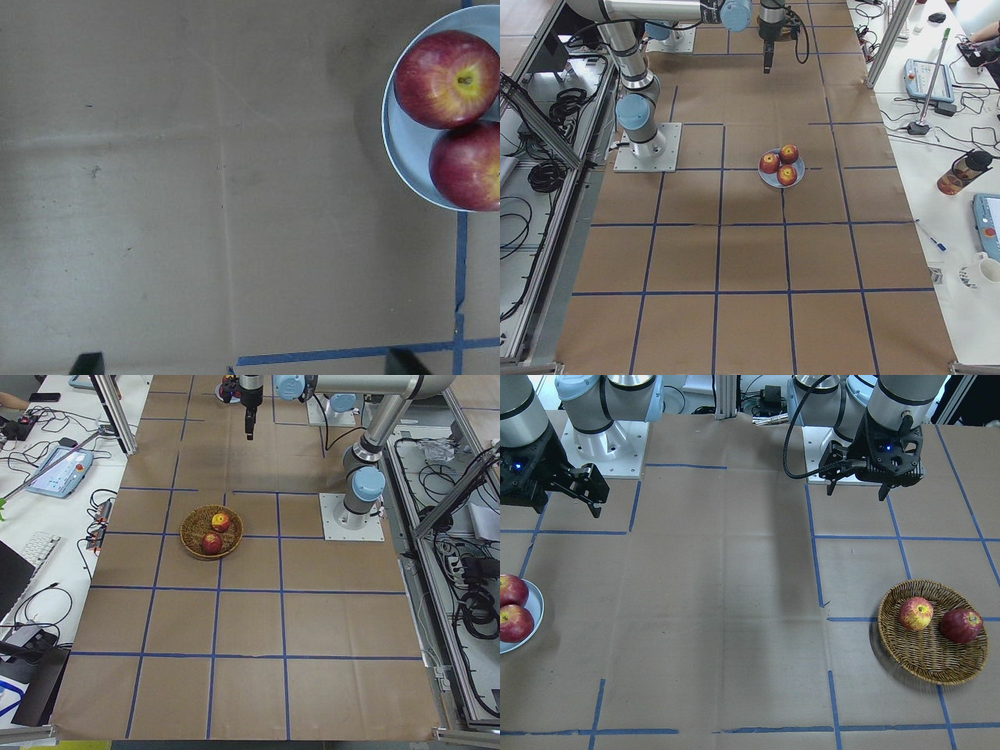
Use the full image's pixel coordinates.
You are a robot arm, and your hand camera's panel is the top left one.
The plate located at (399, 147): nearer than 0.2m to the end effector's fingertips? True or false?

false

